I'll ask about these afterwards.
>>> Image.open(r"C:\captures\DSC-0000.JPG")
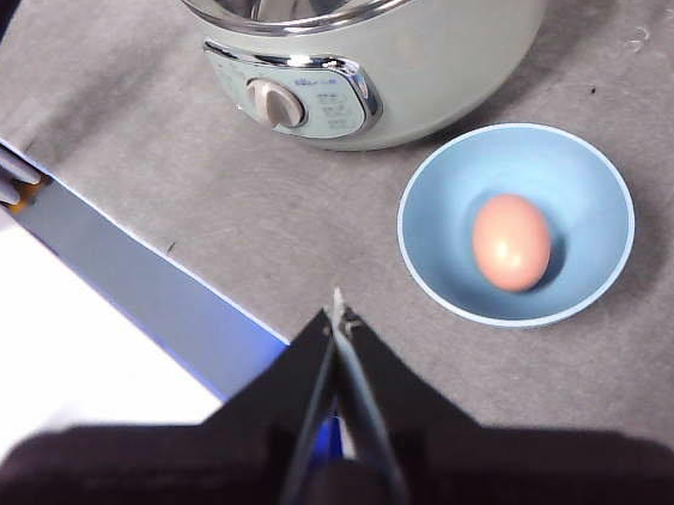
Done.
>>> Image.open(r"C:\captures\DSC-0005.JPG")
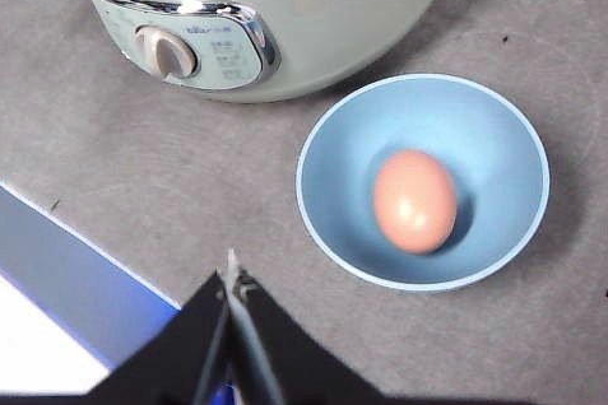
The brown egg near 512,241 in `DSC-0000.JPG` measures 4.3 cm across.
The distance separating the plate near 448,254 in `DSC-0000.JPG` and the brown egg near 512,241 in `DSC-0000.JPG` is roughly 4.4 cm.
